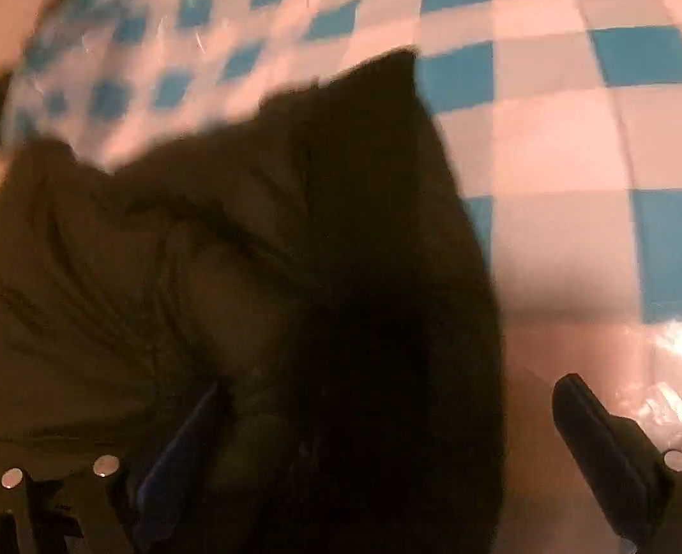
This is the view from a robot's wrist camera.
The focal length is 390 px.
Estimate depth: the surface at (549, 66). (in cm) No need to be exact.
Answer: 16 centimetres
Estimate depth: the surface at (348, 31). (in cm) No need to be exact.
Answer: 27 centimetres
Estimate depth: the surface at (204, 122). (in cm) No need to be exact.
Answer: 34 centimetres
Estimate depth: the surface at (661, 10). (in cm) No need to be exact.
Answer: 13 centimetres
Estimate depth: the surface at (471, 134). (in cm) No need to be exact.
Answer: 17 centimetres
